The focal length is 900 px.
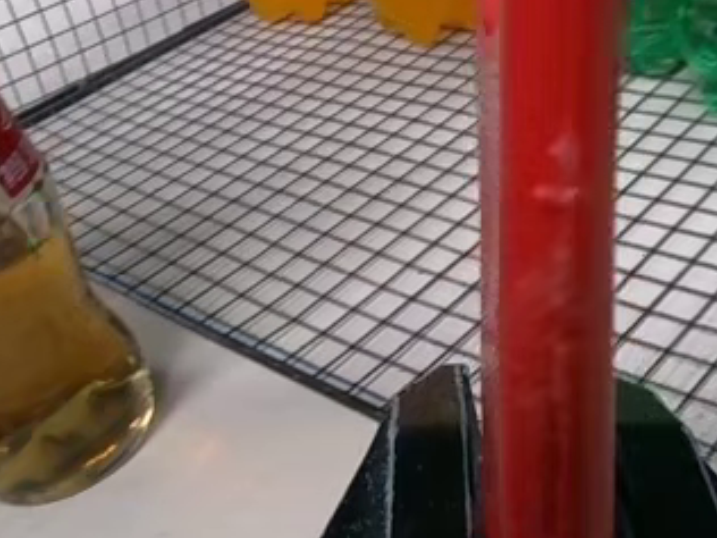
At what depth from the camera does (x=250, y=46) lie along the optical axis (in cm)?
45.7

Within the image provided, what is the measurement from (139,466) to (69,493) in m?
0.019

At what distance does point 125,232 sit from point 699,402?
0.213 m

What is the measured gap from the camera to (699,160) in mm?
288

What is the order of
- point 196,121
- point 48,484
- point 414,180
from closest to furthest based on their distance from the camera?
point 48,484 < point 414,180 < point 196,121

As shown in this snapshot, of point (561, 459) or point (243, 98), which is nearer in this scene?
point (561, 459)

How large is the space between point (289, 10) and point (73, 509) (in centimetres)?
30.2

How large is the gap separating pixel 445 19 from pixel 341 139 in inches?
3.27

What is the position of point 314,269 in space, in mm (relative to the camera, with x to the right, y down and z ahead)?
(-13, 0, 286)

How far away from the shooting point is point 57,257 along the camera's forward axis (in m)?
0.221

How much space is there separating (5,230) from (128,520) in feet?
0.248

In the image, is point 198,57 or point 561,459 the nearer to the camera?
point 561,459

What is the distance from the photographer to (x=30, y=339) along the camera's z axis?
0.716 feet

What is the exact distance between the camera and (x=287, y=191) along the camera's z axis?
12.95 inches

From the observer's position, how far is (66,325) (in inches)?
8.86

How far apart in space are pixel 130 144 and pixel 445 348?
209mm

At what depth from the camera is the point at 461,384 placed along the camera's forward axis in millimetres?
87

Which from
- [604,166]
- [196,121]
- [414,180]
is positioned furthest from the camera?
[196,121]

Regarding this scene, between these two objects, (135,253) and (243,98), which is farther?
(243,98)

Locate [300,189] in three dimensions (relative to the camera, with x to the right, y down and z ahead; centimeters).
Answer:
(-2.0, -2.8, 32.8)

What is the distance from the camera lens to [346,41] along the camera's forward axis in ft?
1.417

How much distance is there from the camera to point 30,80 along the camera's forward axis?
478 millimetres

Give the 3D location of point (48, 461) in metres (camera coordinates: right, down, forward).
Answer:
(-0.077, 0.049, 0.229)
